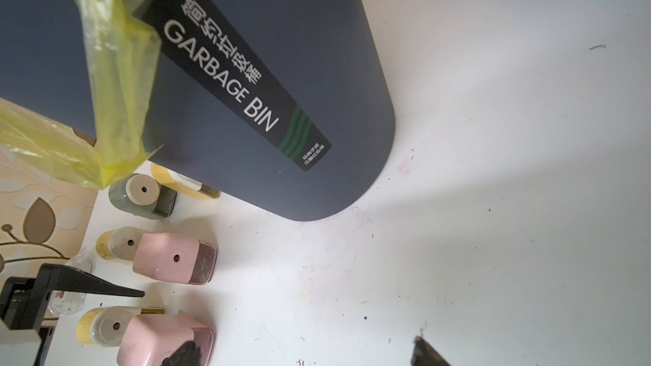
Laterally, the pink sharpener at pixel x=157, y=333 lies away from the gripper tips by 16.1 centimetres to the left.
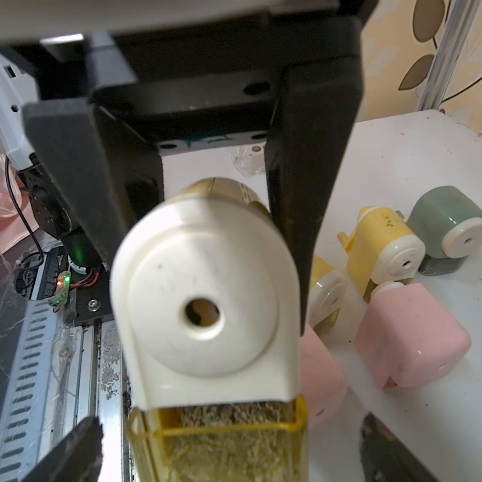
Laterally, the pink sharpener at pixel x=413, y=341 lies away from the gripper tips by 13.9 centimetres to the right.
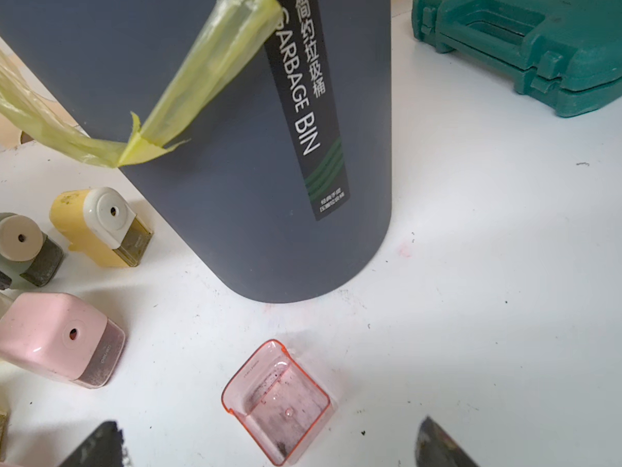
Laterally, the pink pencil sharpener at pixel x=55, y=337 lies away from the gripper tips by 17.1 centimetres to the left.
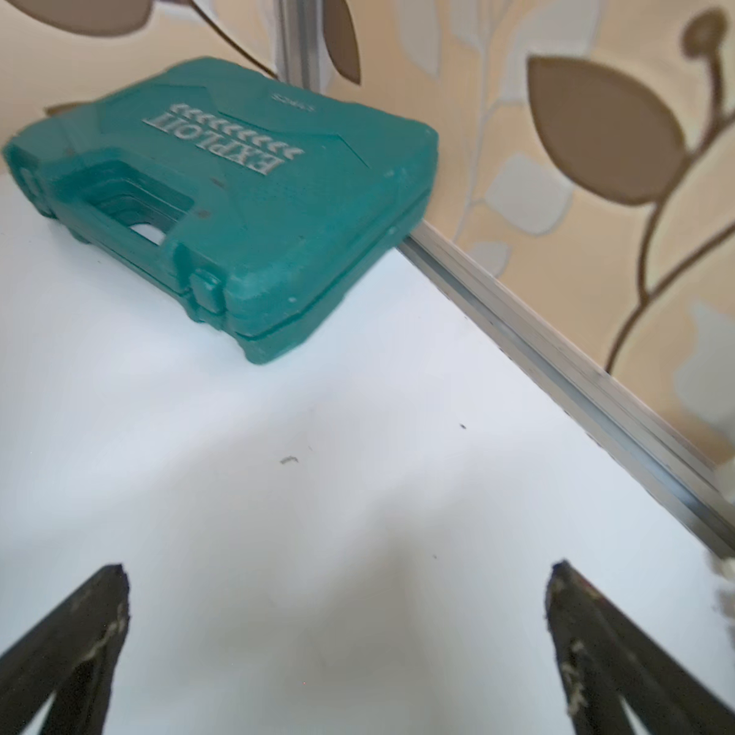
Laterally, the teal case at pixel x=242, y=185 lies away from the gripper tips by 5.5 centimetres to the left.
